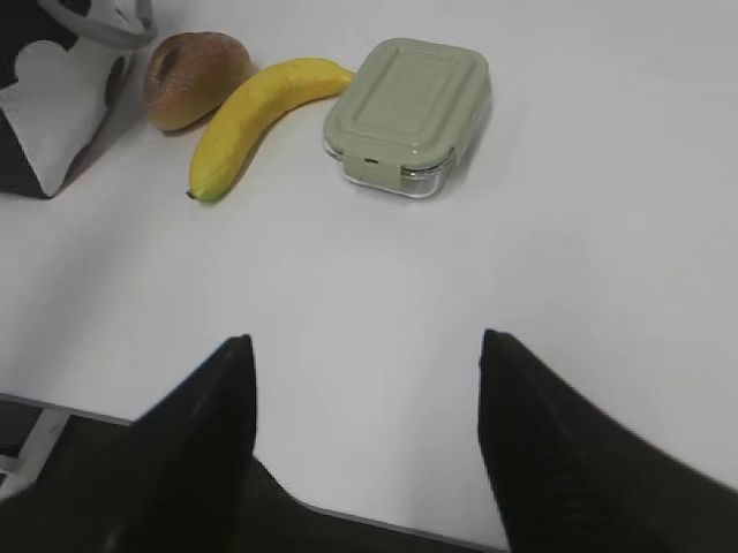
Report the depth value at point (424, 468). Give it in cm. Answer: 32.7
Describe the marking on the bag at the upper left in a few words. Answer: black and white pattern
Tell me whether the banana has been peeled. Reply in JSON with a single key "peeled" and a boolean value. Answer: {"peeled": false}
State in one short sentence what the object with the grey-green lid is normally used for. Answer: It is normally used for storing food.
camera to the banana @ (255, 121) distance pls
Give it in cm. Answer: 48.5
